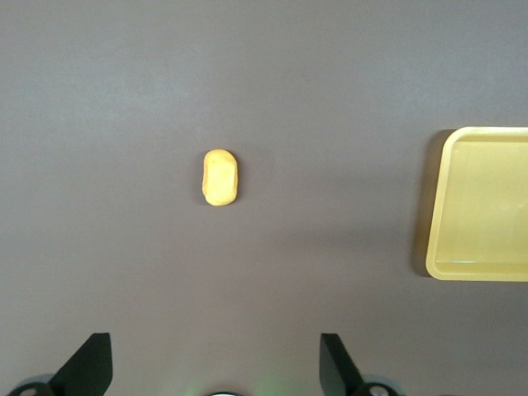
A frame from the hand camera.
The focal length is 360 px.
- Forward distance along the gripper's axis, fingertips to the yellow potato, in mm?
- Approximately 399 mm.
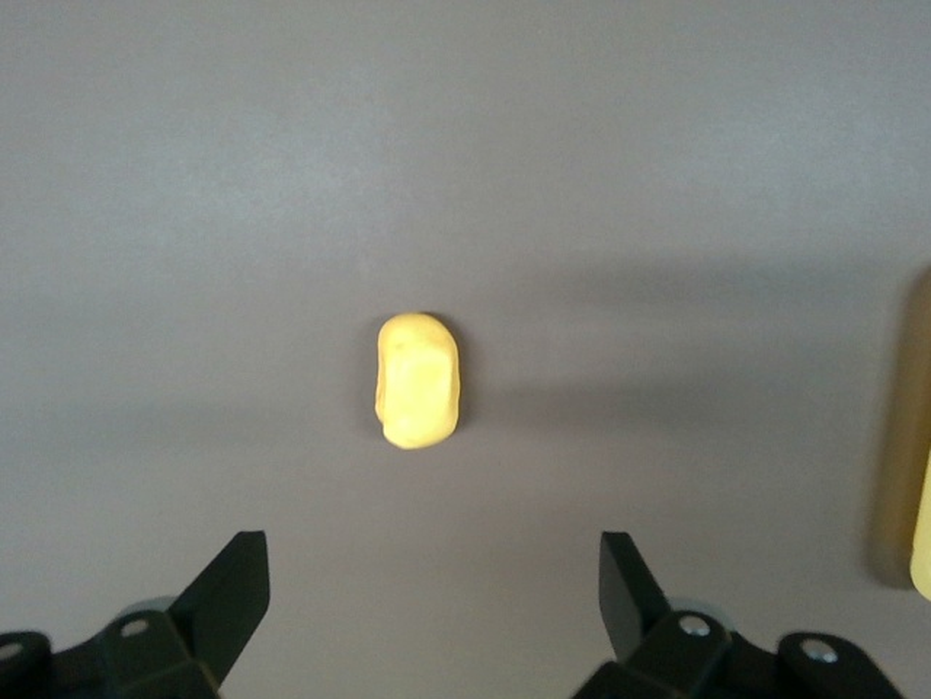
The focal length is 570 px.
- Forward distance along the gripper's axis, fingertips to the yellow potato at (418, 356), in mm?
- Approximately 185 mm.
